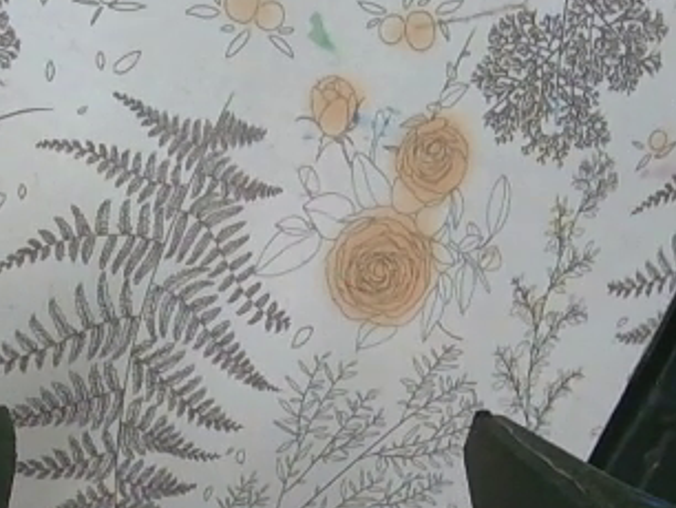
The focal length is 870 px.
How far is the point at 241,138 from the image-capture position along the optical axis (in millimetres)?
282

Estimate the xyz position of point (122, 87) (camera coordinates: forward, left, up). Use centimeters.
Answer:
(26.8, 6.7, 5.1)

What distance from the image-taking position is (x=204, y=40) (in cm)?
27.5

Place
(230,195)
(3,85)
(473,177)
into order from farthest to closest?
(473,177) → (230,195) → (3,85)

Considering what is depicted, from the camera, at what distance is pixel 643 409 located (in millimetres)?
350

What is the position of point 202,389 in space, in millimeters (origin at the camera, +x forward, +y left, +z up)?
(285, 46, -46)

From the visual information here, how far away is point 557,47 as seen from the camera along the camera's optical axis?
31.7 cm

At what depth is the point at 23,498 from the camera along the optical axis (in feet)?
0.881

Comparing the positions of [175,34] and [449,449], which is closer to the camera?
[175,34]

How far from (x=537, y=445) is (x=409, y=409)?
0.186m

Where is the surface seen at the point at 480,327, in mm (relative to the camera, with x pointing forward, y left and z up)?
(318, -51, -27)

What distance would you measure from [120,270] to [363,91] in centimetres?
9.9

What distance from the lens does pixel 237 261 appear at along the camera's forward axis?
28.5cm

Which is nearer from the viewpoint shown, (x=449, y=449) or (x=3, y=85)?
(x=3, y=85)

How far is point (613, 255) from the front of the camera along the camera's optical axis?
1.095 feet

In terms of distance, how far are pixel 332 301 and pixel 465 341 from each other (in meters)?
0.053

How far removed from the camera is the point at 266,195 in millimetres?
287

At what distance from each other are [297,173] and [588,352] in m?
0.133

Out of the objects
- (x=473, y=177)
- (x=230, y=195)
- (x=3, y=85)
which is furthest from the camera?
(x=473, y=177)

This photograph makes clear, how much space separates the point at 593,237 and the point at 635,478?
102 mm

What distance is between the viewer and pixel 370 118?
0.296 meters

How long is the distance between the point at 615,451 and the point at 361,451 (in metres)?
0.109
